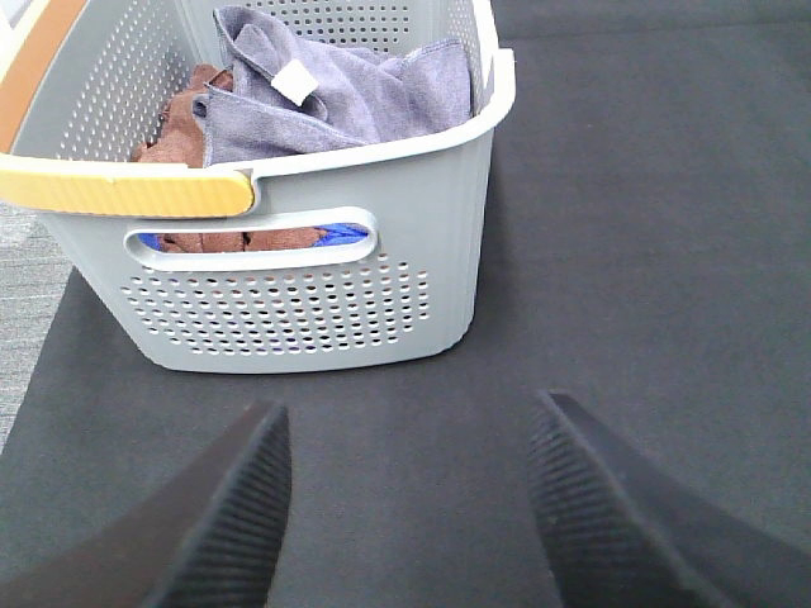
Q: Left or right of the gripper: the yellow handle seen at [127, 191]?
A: I'd say left.
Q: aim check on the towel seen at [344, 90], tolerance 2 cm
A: no
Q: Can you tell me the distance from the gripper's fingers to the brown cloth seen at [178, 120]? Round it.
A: My estimate: 43 cm.
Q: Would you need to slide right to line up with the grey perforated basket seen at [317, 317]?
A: no
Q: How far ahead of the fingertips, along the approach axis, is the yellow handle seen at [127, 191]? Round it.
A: Estimated 16 cm.
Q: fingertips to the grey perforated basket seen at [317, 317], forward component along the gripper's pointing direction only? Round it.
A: It's 22 cm.
